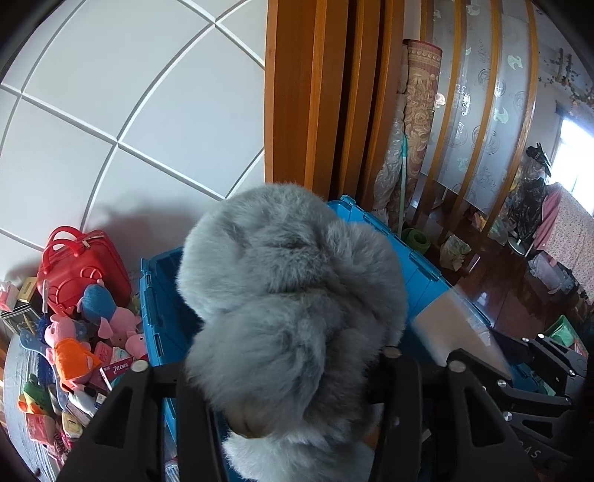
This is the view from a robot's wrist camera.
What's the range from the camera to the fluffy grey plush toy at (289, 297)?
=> 2.7 in.
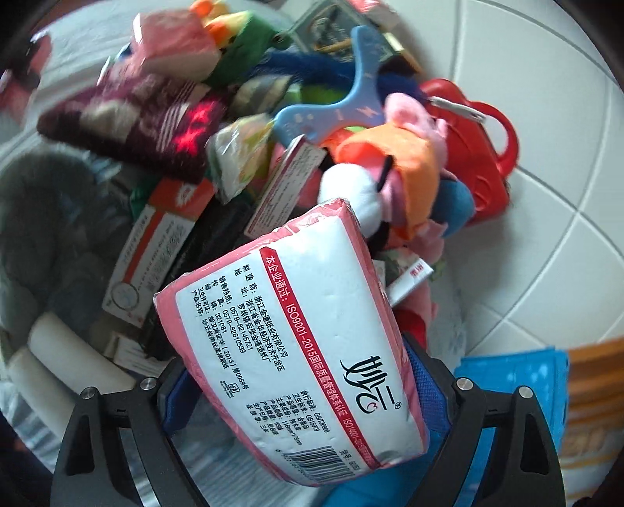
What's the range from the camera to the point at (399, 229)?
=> 9.5 in.
